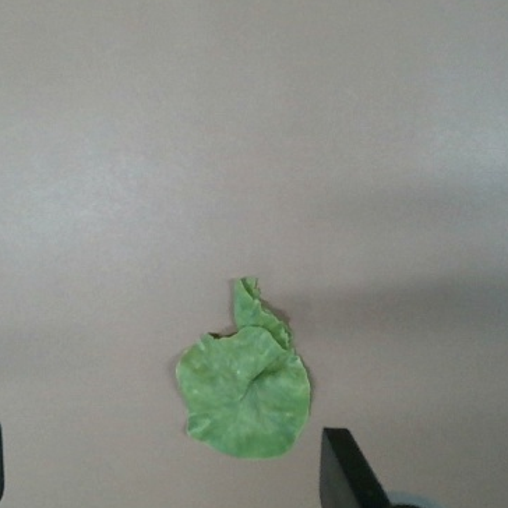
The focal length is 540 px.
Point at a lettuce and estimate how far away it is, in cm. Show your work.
Location: (247, 385)
Endpoints: (206, 443), (288, 328)
Apparent size = √((288 - 206)² + (443 - 328)²) = 141 px
Physical size ≈ 11.7 cm
Distance = focal length × physical size / apparent size = 540 × 11.7 / 141 = 44.8 cm
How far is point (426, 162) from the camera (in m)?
0.402
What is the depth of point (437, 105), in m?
0.397
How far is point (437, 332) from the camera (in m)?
0.413
